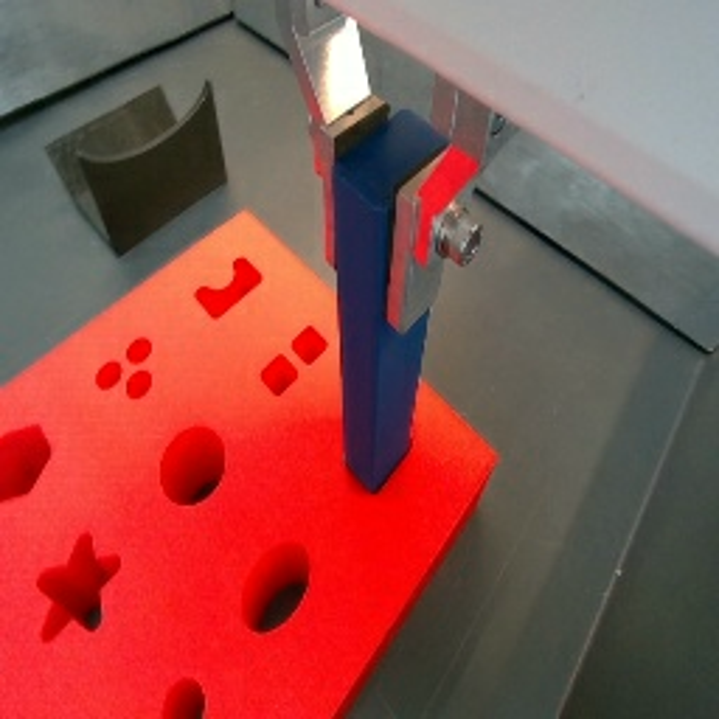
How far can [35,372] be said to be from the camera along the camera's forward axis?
0.26 metres

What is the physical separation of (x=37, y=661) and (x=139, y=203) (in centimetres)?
27.9

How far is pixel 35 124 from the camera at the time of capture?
479 mm

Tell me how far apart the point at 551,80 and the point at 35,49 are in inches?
23.92

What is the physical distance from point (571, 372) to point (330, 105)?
10.97 inches

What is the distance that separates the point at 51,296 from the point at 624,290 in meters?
0.48

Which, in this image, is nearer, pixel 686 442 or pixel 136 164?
pixel 686 442

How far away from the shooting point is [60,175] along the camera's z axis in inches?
15.90

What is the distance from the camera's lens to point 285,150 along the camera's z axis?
0.46 metres

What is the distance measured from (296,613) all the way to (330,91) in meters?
0.17

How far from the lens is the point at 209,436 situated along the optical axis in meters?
0.25

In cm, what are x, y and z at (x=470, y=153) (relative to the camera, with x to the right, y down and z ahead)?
(2.7, -3.5, 9.9)

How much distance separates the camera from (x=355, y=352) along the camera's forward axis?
0.17 meters

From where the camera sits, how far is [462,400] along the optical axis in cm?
31.8

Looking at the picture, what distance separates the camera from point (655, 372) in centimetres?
33.3

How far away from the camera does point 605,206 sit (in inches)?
14.73

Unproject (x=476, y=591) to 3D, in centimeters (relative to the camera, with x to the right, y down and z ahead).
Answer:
(7.3, 10.0, 25.5)

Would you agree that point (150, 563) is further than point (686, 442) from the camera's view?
No

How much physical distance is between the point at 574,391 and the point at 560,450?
0.142ft

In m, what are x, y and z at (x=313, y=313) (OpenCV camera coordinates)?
(-0.025, -0.024, 0.287)

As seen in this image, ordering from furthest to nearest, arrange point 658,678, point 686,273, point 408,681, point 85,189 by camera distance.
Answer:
point 85,189 → point 686,273 → point 408,681 → point 658,678

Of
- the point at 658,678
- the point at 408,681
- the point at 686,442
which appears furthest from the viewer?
the point at 686,442

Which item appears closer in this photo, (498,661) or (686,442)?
(498,661)
